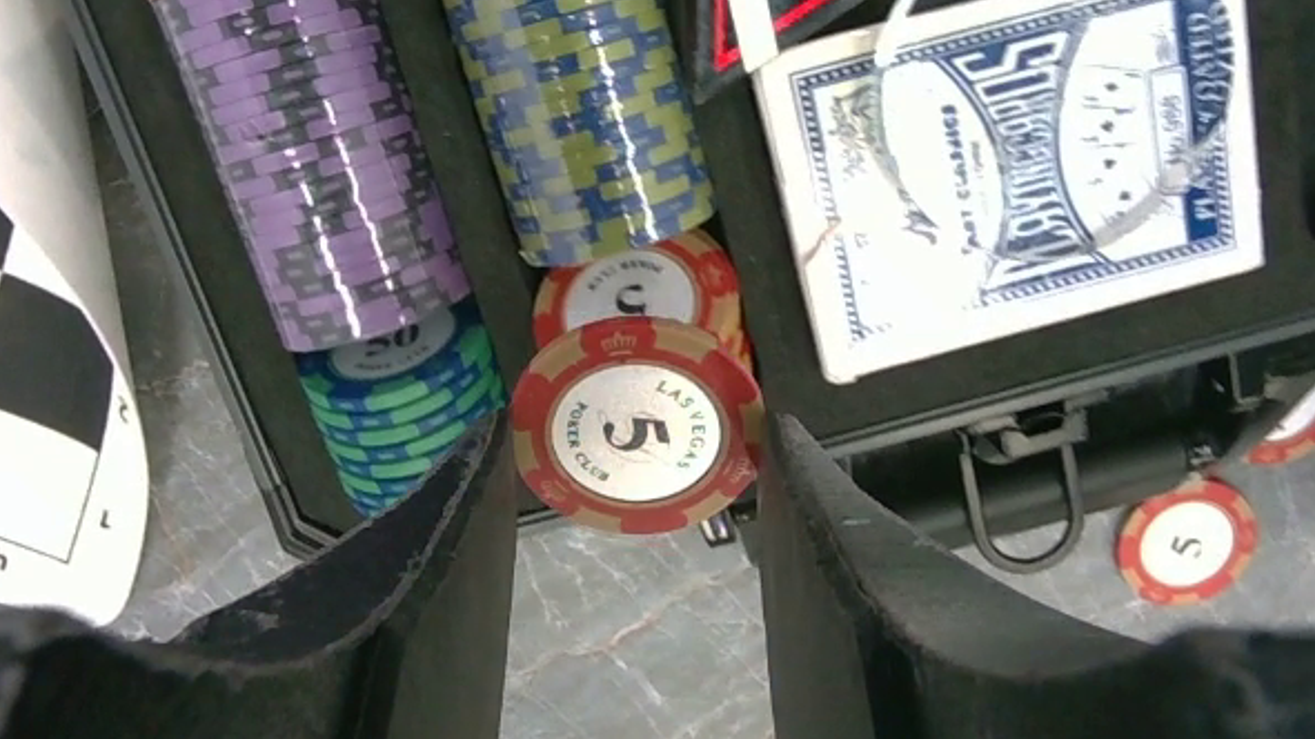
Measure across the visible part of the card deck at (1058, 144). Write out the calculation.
Real span: about 9.1 cm
Opposite edges: (785, 220), (1250, 91)
Span in pixels = sqrt((1250 - 785)^2 + (220 - 91)^2) = 483 px
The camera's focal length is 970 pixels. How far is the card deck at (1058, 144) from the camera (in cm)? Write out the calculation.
Distance = focal length * real span / span in pixels = 970 * 9.1 / 483 = 18.3 cm
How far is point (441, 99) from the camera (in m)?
0.18
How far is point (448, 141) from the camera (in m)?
0.18
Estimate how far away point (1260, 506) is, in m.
0.27
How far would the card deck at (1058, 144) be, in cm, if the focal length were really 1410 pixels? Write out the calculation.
Distance = focal length * real span / span in pixels = 1410 * 9.1 / 483 = 26.6 cm
